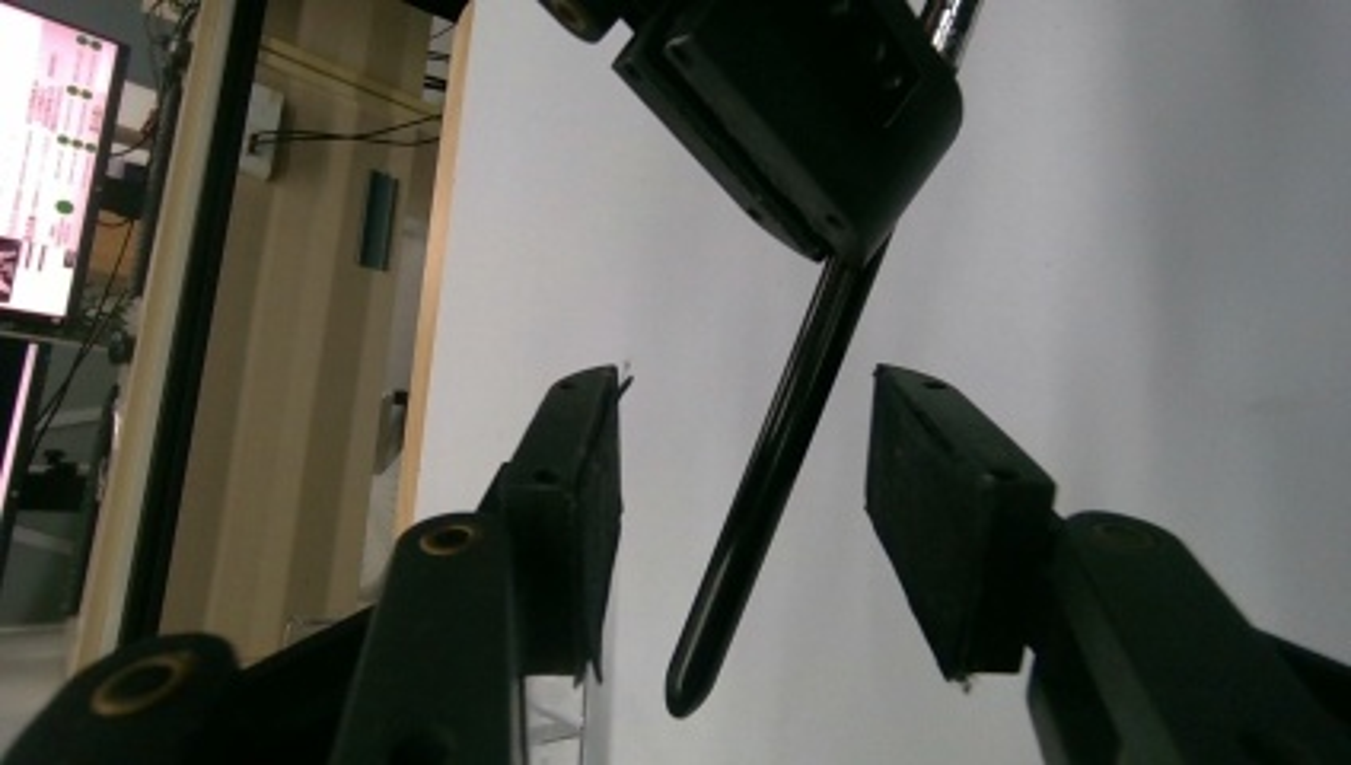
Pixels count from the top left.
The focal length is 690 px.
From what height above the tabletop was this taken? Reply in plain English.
The camera is 17.0cm above the tabletop.

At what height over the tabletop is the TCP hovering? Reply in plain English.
The tool tip's height over the tabletop is 9.0cm.

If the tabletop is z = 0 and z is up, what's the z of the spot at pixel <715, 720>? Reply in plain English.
Measured up from the tabletop, the spot at pixel <715, 720> is at 0.0cm.

